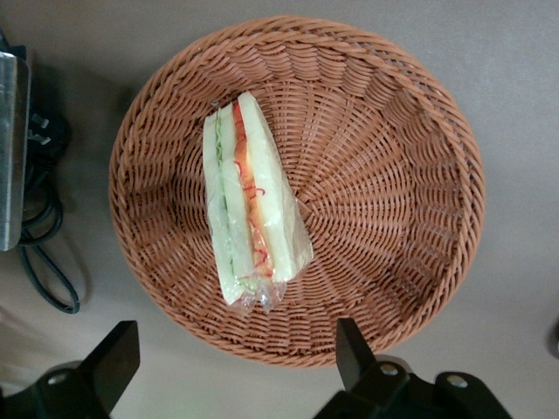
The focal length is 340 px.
Give me the width of the round reddish-brown wicker basket seen at (384, 175), please.
(A) 285 mm (B) 167 mm
A
checking depth order, the round reddish-brown wicker basket seen at (384, 175) or the sandwich seen at (249, 205) nearer the camera?
(A) the sandwich (B) the round reddish-brown wicker basket
A
distance from the sandwich seen at (249, 205) to the round reddish-brown wicker basket seen at (384, 175)?
(A) 231 mm (B) 125 mm
B
